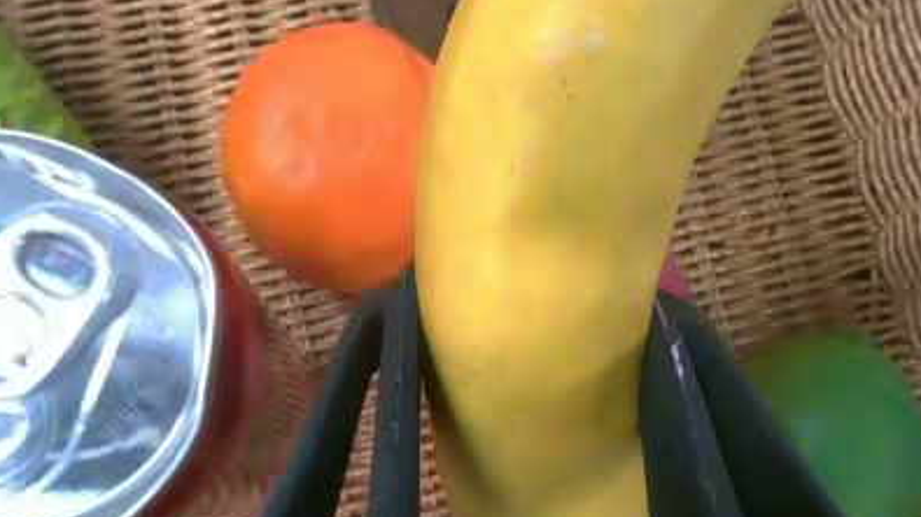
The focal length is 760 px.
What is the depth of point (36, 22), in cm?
25.0
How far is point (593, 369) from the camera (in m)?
0.102
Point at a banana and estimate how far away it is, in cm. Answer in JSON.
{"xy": [621, 8], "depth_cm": 8.2}
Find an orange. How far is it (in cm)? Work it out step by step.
Pixel: (320, 133)
Edges: (308, 281), (334, 24)
Apparent size = sqrt((334 - 308)**2 + (281 - 24)**2) = 258 px
Physical size ~ 6.5 cm
Distance from the camera = focal length * physical size / apparent size = 760 * 6.5 / 258 = 19.1 cm
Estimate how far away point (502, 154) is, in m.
0.090
